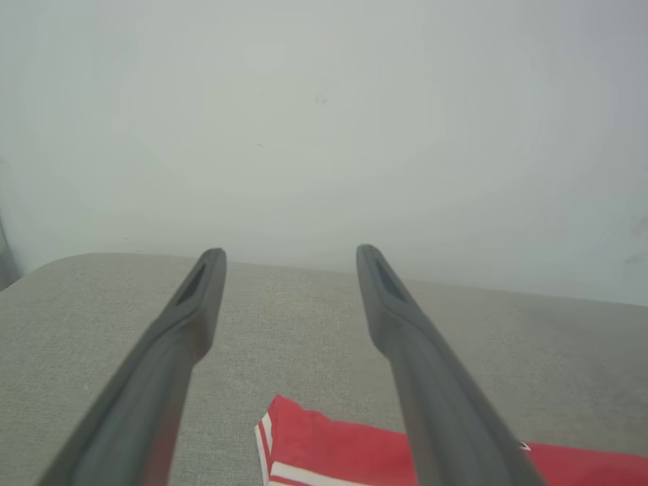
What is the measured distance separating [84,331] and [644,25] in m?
0.992

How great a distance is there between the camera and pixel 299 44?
552 mm

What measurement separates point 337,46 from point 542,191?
1.645 feet

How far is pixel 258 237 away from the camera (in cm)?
70.6

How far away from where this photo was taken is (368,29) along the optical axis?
54.9 cm

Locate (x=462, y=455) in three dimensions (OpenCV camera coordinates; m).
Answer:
(0.022, 0.035, 0.055)

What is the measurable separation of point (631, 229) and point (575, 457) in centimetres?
67.1

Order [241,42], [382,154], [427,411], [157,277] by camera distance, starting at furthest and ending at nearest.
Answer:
[382,154] → [241,42] → [157,277] → [427,411]

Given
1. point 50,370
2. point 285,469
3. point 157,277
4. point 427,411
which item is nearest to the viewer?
point 427,411

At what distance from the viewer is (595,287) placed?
0.794m

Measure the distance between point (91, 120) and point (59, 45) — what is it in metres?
0.133

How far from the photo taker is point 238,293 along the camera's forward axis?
1.462 ft

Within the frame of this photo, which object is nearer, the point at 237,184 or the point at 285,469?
the point at 285,469

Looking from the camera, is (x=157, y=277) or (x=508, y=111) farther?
(x=508, y=111)

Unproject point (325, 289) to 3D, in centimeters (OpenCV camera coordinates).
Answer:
(0.2, 6.7, 48.6)

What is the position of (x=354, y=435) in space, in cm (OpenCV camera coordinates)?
(2.4, 15.9, 27.6)

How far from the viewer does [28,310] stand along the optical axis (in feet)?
1.213

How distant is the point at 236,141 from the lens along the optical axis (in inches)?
24.33

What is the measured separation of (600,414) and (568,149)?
51.5cm

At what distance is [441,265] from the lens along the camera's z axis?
0.750m

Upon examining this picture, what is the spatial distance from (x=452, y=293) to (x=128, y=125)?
2.140 feet

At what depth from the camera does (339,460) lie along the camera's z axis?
9.95 inches
